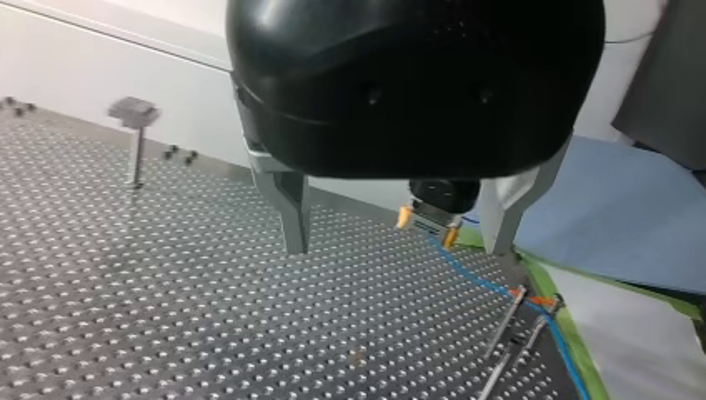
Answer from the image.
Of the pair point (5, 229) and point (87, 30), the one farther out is point (87, 30).
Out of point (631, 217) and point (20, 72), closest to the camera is point (631, 217).
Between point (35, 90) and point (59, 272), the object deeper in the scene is point (35, 90).
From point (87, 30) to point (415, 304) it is 1019 mm.
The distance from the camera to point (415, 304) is 597 mm.
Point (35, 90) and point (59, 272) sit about 966 mm from each other.
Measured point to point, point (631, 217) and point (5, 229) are 1032 mm apart.
